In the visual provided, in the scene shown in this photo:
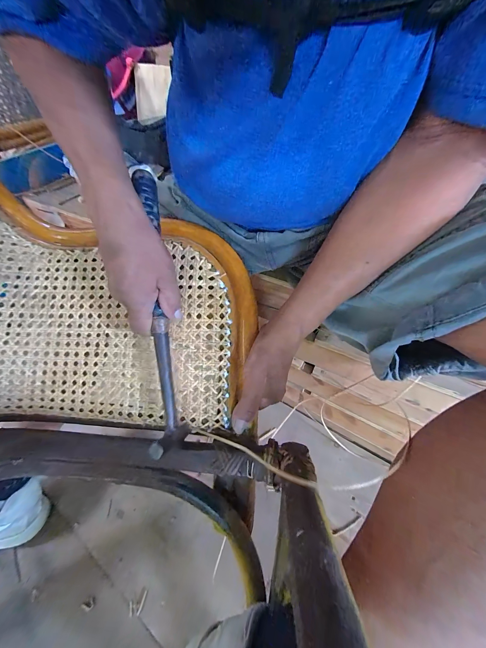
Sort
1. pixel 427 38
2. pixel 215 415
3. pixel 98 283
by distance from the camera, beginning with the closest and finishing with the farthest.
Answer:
pixel 427 38
pixel 215 415
pixel 98 283

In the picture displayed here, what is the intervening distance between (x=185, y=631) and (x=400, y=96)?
2.070 ft

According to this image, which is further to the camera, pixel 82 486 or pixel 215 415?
pixel 82 486

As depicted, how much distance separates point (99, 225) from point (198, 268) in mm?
116

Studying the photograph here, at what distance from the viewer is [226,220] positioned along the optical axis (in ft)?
1.001

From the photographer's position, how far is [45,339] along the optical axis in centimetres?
32.1

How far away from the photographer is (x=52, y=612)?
362 millimetres

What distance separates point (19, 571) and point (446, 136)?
0.764 metres

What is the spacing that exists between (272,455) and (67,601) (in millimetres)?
421

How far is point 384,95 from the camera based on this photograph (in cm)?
17.3

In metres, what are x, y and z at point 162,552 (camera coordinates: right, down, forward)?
(-0.131, 0.373, 0.403)

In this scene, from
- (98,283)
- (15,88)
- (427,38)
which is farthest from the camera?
(15,88)

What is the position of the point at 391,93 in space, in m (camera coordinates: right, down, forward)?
(0.104, -0.161, 0.173)

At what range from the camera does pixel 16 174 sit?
2.186 feet

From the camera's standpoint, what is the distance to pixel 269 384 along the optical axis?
27.1cm

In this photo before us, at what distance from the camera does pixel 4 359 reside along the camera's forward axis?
31.1 cm

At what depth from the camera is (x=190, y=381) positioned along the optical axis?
30.2cm

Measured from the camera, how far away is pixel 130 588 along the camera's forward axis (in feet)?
1.238

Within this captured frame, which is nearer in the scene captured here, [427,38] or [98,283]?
[427,38]

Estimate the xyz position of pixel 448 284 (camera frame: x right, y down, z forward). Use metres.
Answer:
(0.151, -0.029, 0.182)

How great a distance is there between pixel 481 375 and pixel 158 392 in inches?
13.30

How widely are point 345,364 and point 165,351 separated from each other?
0.908 ft

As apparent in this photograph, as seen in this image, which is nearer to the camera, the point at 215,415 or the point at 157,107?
the point at 215,415
